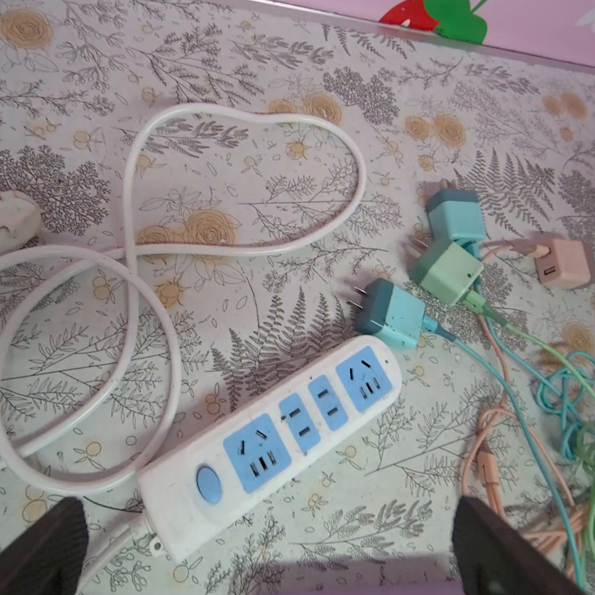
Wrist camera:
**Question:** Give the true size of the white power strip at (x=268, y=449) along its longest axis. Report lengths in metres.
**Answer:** 0.19 m

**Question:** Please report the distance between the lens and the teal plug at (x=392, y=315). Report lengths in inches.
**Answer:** 12 in

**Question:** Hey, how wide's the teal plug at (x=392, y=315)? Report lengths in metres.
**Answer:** 0.05 m

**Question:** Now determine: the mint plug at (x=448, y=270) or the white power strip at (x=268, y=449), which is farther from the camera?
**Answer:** the mint plug

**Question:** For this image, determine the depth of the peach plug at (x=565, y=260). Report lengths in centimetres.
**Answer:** 36 cm

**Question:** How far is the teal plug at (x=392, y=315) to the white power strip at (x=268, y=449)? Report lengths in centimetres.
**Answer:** 13 cm

